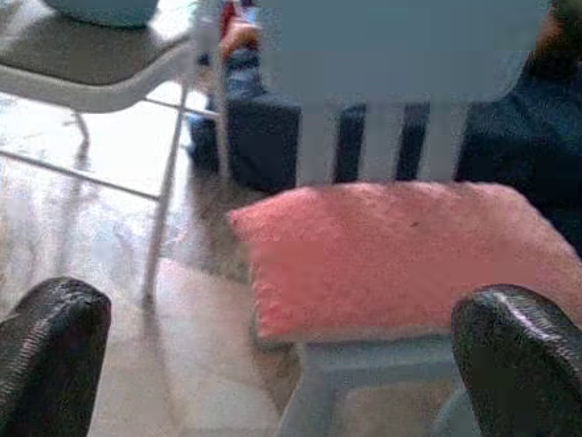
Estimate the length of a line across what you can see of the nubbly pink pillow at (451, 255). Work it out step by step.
True size ≈ 40.7 cm
Edges: (252, 267), (572, 249)
Apparent size = √((572 − 252)² + (267 − 249)²) = 321 px
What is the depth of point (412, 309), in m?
0.60
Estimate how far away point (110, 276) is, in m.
1.08
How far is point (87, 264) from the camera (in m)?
1.10
